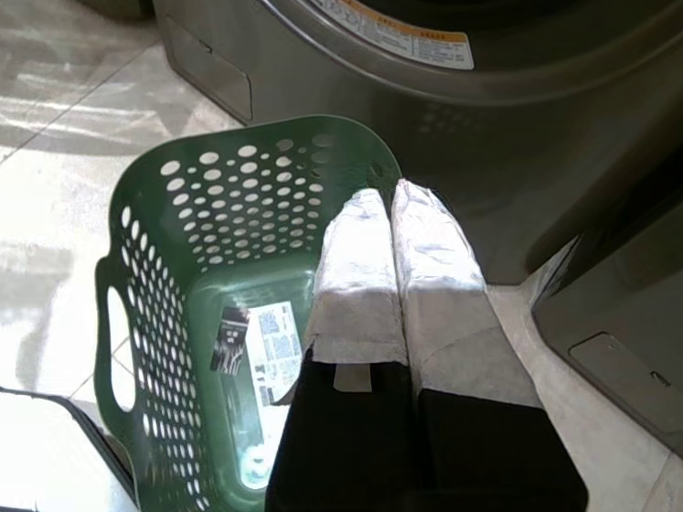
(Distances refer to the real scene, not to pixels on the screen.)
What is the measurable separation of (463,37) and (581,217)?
0.25m

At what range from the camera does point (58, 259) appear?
840mm

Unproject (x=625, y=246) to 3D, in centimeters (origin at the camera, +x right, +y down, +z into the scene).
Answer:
(30.3, -1.1, 62.5)

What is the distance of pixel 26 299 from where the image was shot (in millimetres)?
815

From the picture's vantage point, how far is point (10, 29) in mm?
968

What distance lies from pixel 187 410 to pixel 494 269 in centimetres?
46.4

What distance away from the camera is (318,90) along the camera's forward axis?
0.74m

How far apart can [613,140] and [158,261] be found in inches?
19.73

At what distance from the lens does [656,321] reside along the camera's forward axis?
655mm

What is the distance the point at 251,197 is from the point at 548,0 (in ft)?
1.26

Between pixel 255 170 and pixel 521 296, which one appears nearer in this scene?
pixel 255 170

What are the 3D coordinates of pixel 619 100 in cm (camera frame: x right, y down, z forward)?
(24.2, -13.6, 50.5)

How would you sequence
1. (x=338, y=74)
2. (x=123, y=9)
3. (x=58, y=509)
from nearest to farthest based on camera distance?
(x=58, y=509)
(x=338, y=74)
(x=123, y=9)

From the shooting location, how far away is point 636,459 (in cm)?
84.2

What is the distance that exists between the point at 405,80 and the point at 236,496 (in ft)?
1.79

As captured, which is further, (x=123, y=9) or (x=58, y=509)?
(x=123, y=9)

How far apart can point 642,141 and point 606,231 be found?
0.547 feet

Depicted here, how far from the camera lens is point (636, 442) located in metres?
0.85

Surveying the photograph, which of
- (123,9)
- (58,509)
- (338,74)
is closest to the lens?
(58,509)

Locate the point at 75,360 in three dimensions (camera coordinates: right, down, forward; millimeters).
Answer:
(-359, 140, 793)

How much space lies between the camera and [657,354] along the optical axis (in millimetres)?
693

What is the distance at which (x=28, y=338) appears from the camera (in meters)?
0.80
